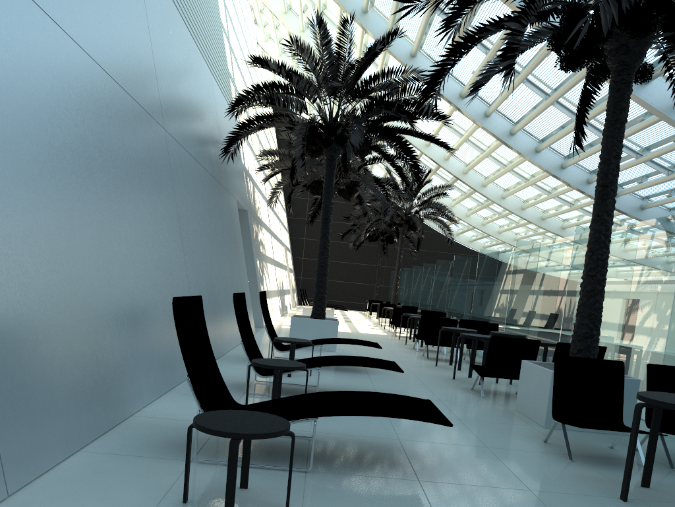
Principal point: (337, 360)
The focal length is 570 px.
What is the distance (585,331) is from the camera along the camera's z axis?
22.2 feet

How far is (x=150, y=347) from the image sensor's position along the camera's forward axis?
5.98m

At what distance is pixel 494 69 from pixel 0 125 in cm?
688

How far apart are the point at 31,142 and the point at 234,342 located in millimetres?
7227

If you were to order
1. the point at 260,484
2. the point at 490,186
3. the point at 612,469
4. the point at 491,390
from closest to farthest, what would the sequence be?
the point at 260,484 < the point at 612,469 < the point at 491,390 < the point at 490,186

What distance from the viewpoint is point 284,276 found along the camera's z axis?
1072 inches

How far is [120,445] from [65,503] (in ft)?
3.78

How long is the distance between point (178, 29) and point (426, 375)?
278 inches

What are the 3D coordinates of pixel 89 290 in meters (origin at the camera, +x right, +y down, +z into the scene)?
(-1.99, -0.56, 4.63)

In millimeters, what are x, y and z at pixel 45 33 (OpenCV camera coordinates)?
(-2236, -2495, 4396)

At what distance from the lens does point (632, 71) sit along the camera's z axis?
6.44 metres

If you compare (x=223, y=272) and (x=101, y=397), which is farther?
(x=223, y=272)

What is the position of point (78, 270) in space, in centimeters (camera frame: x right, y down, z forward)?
(-201, -70, 446)

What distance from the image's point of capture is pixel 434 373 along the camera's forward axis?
33.1 ft

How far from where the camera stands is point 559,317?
412 inches

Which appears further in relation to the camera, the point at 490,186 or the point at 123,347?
the point at 490,186

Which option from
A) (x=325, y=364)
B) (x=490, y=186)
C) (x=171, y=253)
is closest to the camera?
(x=325, y=364)

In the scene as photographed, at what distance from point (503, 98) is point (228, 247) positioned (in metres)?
9.43

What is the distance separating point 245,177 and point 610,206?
39.0 feet

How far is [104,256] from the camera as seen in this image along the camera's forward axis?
5.03 meters

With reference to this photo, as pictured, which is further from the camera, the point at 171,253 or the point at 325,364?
the point at 171,253

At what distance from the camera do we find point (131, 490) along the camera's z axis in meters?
3.47

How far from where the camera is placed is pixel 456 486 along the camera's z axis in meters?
4.11
